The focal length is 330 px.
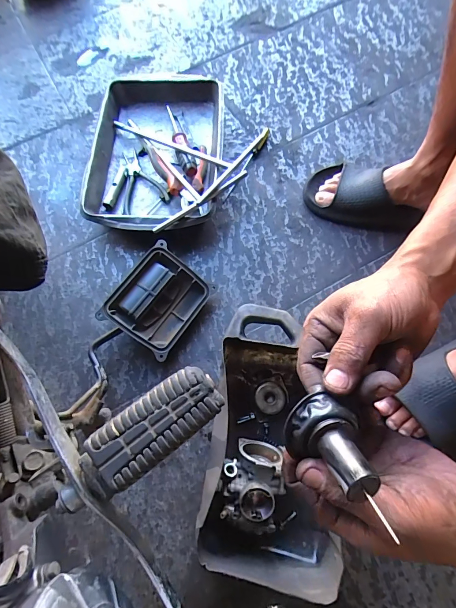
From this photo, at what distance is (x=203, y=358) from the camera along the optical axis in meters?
0.54

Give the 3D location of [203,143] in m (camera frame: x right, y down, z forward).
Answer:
(-0.050, -0.328, 0.672)

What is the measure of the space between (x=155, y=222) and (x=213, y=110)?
0.32m

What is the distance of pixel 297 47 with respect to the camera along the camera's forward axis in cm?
75.9

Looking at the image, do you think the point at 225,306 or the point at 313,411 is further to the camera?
the point at 225,306

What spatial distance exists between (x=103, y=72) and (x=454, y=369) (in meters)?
0.92

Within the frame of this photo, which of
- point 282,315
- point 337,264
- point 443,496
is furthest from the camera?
point 337,264

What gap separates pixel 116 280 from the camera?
585mm

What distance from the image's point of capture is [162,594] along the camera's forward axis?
0.21 metres

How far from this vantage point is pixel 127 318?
1.715ft

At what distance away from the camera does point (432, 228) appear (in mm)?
264

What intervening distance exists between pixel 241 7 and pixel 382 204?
66.5cm

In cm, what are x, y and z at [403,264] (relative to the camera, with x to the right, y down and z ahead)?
(13.6, -3.0, 25.5)

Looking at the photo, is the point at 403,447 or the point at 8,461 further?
the point at 8,461

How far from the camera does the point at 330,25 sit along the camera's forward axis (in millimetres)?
776

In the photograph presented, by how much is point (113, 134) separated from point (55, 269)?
31.0 cm

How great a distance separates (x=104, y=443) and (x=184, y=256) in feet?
1.38

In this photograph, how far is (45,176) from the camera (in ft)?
2.19

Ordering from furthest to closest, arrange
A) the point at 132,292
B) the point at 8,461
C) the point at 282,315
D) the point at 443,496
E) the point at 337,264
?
the point at 337,264, the point at 132,292, the point at 282,315, the point at 8,461, the point at 443,496

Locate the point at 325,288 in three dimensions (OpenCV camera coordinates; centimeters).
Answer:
(16.8, -2.6, 56.9)

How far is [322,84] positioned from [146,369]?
27.37 inches

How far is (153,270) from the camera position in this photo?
1.783 ft

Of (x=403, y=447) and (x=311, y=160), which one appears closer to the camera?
(x=403, y=447)
